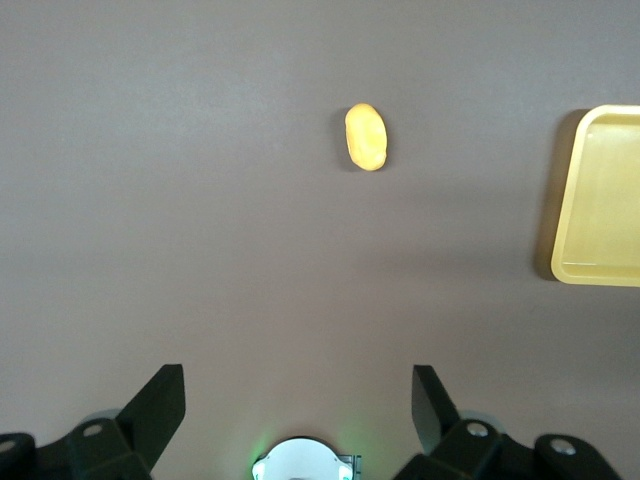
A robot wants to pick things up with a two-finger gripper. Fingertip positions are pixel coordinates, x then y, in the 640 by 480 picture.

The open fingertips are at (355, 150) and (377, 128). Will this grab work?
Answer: No

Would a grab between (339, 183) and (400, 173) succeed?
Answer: No

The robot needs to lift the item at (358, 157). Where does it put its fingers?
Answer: [[340, 139], [392, 137]]

